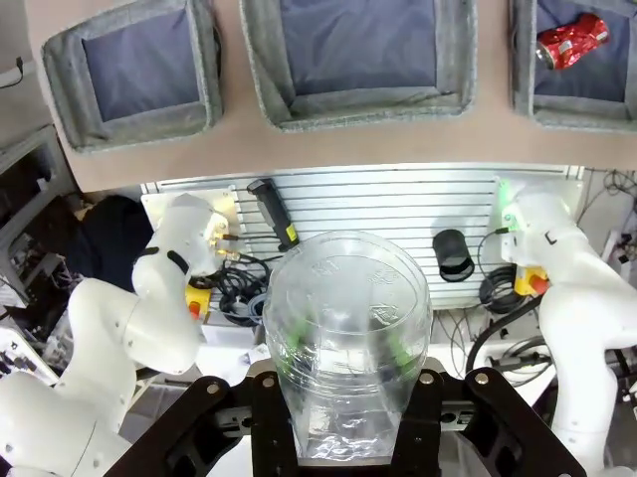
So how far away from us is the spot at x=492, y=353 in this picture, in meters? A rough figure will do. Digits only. 0.94
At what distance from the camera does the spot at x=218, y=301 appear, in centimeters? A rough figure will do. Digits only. 102
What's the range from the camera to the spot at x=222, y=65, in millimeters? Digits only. 485
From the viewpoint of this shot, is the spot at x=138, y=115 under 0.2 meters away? No
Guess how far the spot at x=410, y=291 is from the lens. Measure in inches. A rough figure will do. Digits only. 4
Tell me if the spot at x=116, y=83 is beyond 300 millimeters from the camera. Yes
